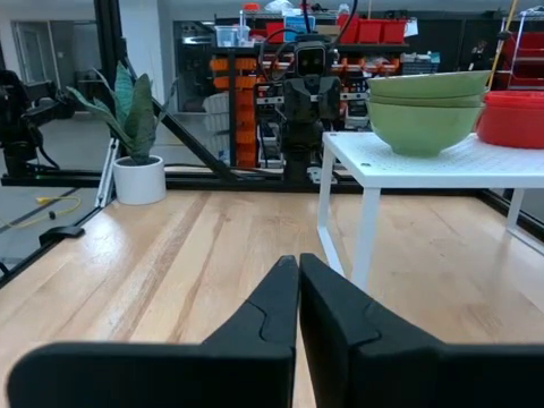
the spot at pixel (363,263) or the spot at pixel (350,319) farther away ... the spot at pixel (363,263)
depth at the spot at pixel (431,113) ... 416mm
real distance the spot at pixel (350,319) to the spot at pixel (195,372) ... 39mm
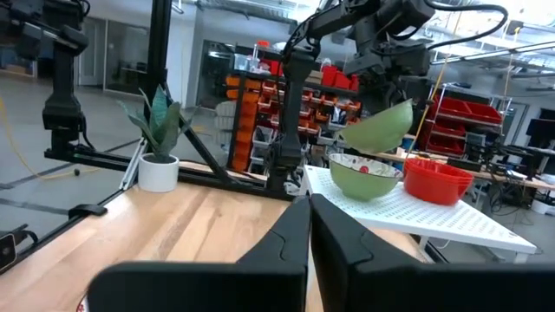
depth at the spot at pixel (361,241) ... 67mm
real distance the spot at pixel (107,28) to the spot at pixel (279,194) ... 5832mm
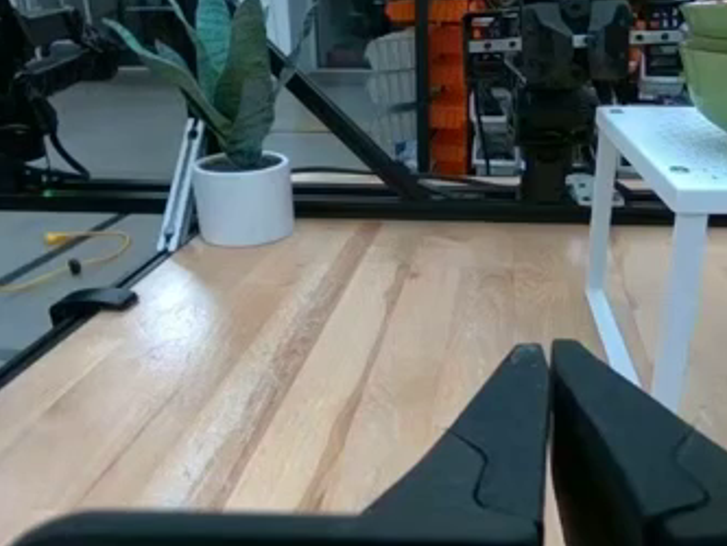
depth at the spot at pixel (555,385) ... 87mm
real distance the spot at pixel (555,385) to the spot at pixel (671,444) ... 21mm
